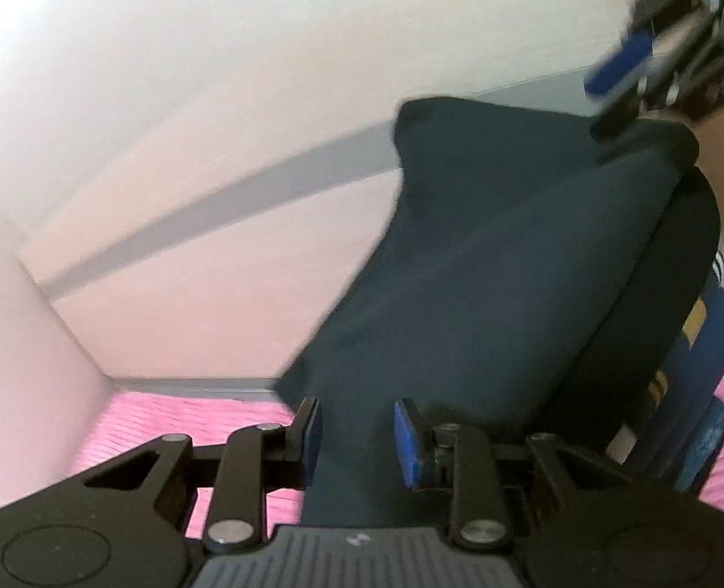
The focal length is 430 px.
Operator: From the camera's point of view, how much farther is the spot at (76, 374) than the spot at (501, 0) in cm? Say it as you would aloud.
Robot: seventy-five centimetres
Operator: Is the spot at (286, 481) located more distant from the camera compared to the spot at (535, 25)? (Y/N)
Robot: N
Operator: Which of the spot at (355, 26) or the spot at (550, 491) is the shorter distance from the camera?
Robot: the spot at (550, 491)
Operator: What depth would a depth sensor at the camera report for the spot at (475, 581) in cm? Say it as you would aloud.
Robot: five centimetres
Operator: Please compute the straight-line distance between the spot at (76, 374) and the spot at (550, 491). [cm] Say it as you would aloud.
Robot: one hundred twenty-nine centimetres
